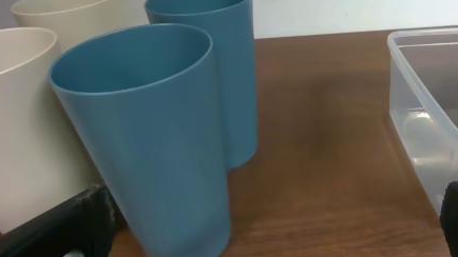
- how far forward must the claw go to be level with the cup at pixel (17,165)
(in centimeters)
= 11
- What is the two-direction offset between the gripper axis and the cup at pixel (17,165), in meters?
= left 0.18, down 0.08
